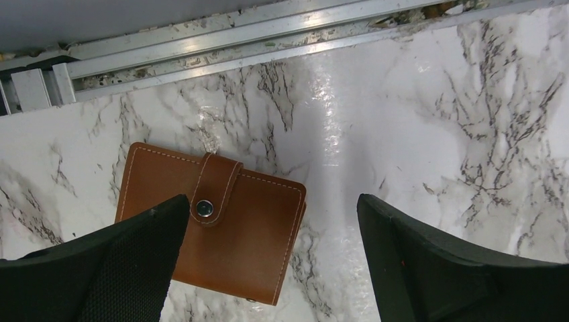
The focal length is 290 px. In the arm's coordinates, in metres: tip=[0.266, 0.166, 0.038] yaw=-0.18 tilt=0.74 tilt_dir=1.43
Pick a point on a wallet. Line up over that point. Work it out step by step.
Wallet: at (247, 206)
Spot straight below the gripper: (274, 195)
Gap right in the picture ≈ -0.015 m
Gap up in the picture ≈ -0.007 m
Picture right, in the arm's axes = (cos(yaw), sin(yaw)) = (cos(-0.18), sin(-0.18)) = (0.984, -0.179)
Picture up, in the arm's axes = (-sin(yaw), cos(yaw)) = (0.179, 0.984)
Move = gap right × picture right + gap up × picture up = -0.015 × (0.984, -0.179) + (-0.007) × (0.179, 0.984) = (-0.016, -0.004) m
Goal = tip + move = (0.266, 0.166) + (-0.016, -0.004) = (0.250, 0.162) m
Length of the move = √((-0.016)² + (-0.004)²) = 0.016 m
Lined up before the move (within 0.02 m)? 0.016 < 0.02, so yes
